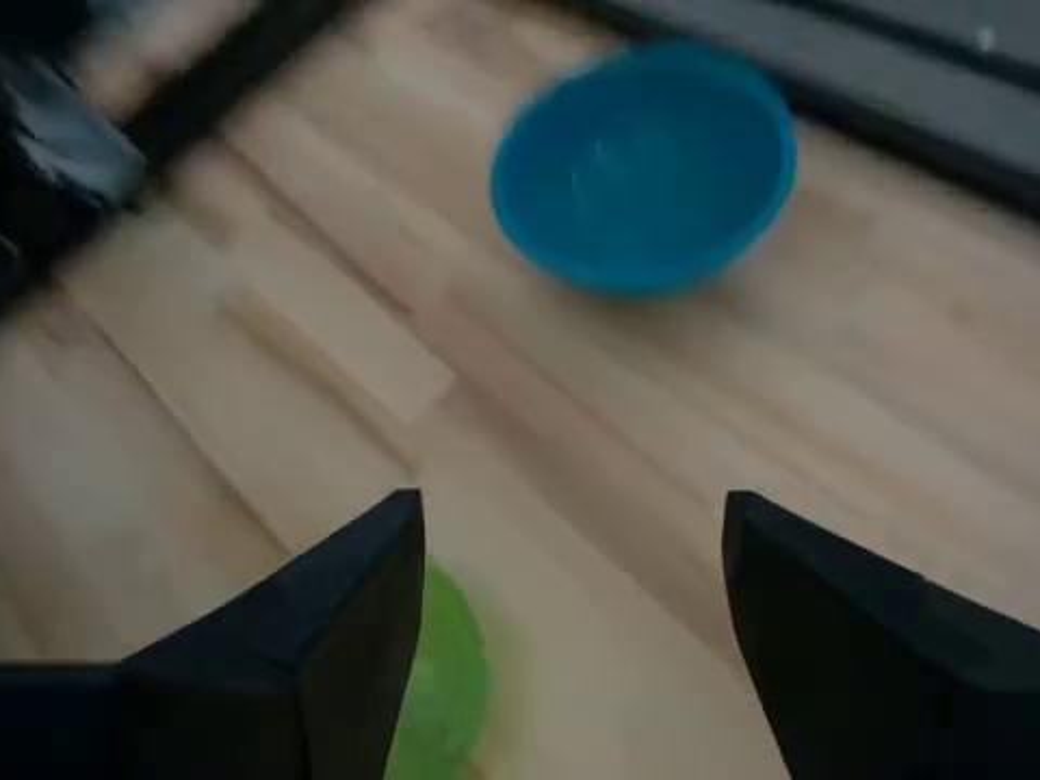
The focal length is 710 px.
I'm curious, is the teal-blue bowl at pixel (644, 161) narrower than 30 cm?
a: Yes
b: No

a

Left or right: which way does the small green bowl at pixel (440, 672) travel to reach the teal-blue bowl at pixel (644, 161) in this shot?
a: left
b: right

b

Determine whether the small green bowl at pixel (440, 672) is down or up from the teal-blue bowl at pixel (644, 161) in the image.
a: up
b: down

b

